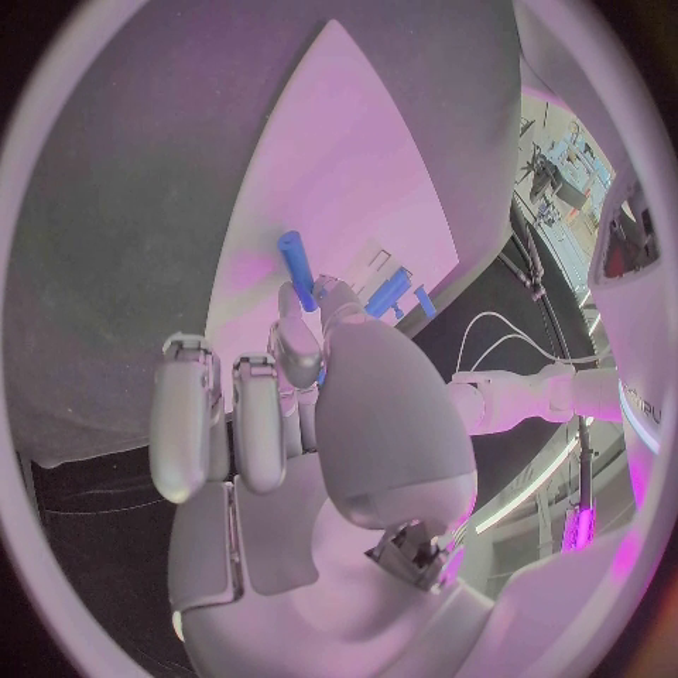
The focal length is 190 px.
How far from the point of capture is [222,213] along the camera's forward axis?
0.083 m

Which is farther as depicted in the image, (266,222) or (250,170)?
(266,222)

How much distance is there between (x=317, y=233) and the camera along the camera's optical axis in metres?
0.122

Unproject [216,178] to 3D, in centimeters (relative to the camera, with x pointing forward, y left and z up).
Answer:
(6.9, 5.5, 6.1)

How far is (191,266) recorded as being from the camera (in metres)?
0.093

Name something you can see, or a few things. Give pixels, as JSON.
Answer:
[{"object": "small blue peg", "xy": [300, 263]}]

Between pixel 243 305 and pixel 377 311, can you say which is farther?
pixel 377 311

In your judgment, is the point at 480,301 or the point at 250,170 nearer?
the point at 250,170

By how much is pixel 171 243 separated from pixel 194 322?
61 mm

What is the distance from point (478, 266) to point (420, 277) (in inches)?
14.81

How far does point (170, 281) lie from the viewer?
0.297 feet

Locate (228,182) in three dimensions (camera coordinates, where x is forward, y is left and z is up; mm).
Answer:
(73, 51, 61)

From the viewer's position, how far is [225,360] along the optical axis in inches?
7.09

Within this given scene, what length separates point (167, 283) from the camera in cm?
9.0

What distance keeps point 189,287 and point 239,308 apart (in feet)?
0.136

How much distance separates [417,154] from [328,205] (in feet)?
0.242

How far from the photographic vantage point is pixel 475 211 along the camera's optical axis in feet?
0.667

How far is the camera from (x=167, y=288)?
9.2 cm
